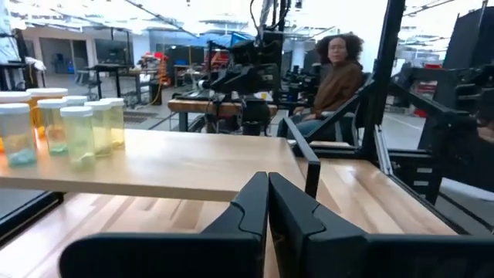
| the small pale bottle near x=76, y=115 forward distance from tips along the gripper's pointing direction | 14.2 cm |
| forward gap from the gripper tips along the gripper's pointing direction to the pale yellow bottle near x=100, y=119 | 17.9 cm |
| L/R of the small pale bottle near x=76, y=115 w.r.t. gripper | left |
| the pale yellow bottle near x=100, y=119 lateral position vs fingertips | left by 18.1 cm |
